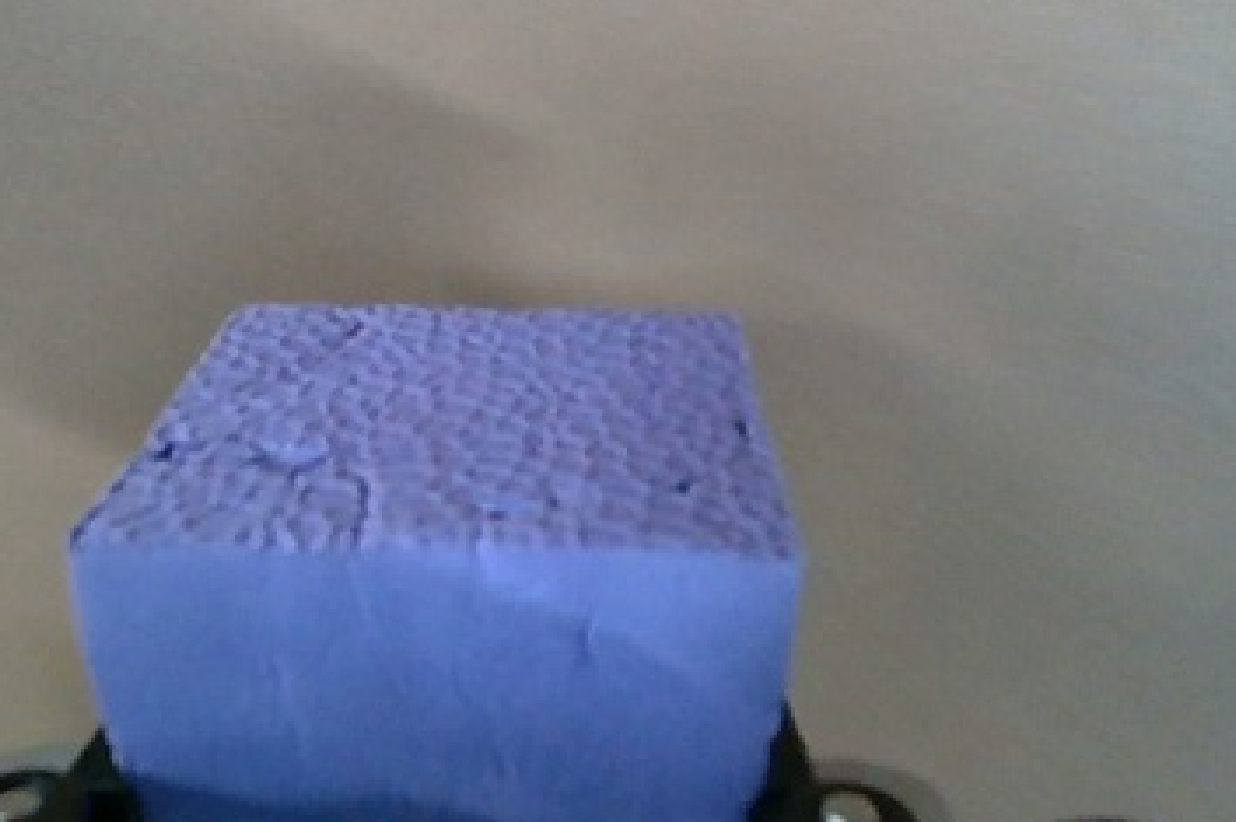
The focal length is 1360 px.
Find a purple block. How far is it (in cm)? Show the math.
Location: (439, 582)
Edge pixels: (92, 673), (786, 673)
Size in the image = 786 − 92 = 694 px
Actual size ≈ 5.9 cm
Distance from the camera = focal length × actual size ÷ size in the image = 1360 × 5.9 ÷ 694 = 11.6 cm
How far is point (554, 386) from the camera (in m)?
0.142
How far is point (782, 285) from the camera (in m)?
0.225
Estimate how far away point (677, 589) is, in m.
0.109
